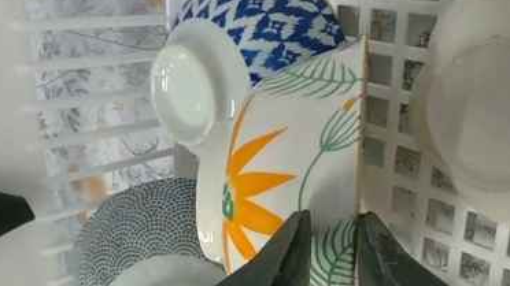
Q1. In which lateral direction, left or right, does the orange flower at pixel column 241, row 212 sit relative to the gripper?
A1. left

Q2. How far forward must the end effector still travel before its fingertips draw even with the orange flower at pixel column 241, row 212 (meters)?
A2. 0.010 metres

